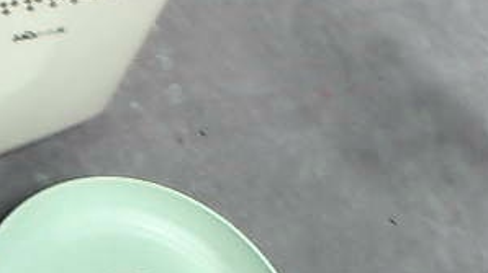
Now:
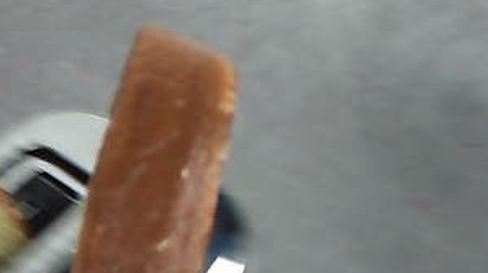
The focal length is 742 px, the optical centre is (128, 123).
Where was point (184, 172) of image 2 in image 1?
moved
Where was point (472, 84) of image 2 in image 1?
[395, 42]
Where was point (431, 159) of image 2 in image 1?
[343, 71]
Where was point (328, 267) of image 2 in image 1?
[230, 95]
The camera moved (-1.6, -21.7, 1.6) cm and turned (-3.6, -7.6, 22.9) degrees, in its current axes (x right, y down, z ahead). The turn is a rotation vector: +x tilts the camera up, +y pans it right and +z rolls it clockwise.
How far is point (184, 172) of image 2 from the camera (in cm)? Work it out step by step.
Match in image 1: it moved, so can't triangulate
Depth: about 8.2 cm
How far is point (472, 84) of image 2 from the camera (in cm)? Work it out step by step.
Match in image 1: (395, 42)
Lens distortion: small
Corrected for the turn = (395, 42) rotated by (3.6, 7.6, -22.9) degrees = (447, -135)
Shift in y = -135 - 84 = -219 px
Pixels from centre = -135 - 123 = -258 px
Depth = (focal length * move down - pixels from centre * move ahead) / shift = (742 * (-21.7) - (-258) * 1.6) / (-219) = (-16101.4 - (-412.8)) / (-219) = -15688.6 / (-219) = 71.6 cm
